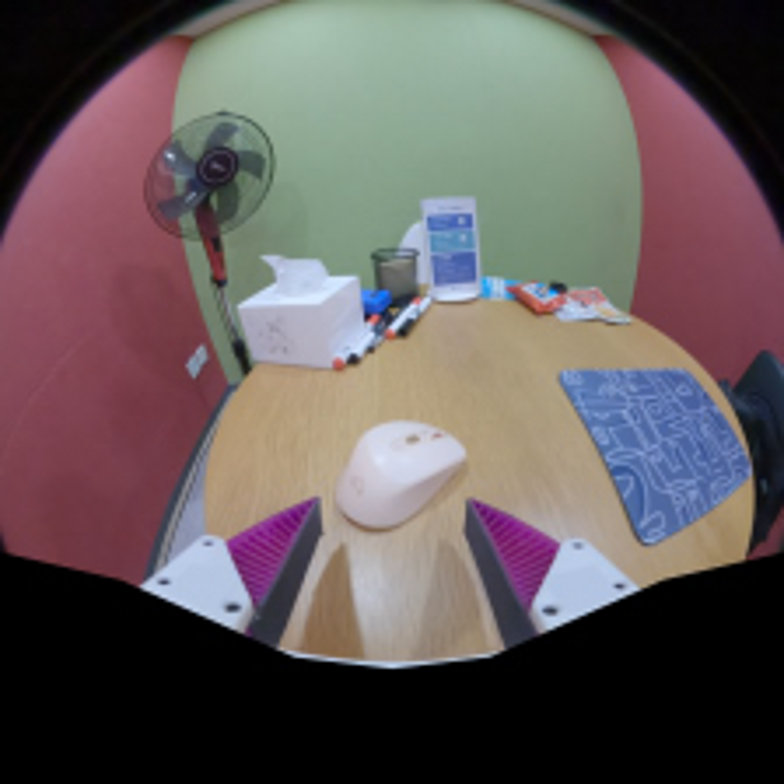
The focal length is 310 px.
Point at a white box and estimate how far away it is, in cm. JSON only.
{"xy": [313, 330], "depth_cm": 36.9}
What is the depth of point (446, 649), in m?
0.134
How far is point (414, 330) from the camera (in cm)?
47.0
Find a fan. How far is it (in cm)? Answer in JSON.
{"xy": [215, 173], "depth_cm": 56.8}
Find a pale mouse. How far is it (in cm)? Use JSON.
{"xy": [393, 470], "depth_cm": 21.3}
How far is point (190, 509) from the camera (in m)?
1.047
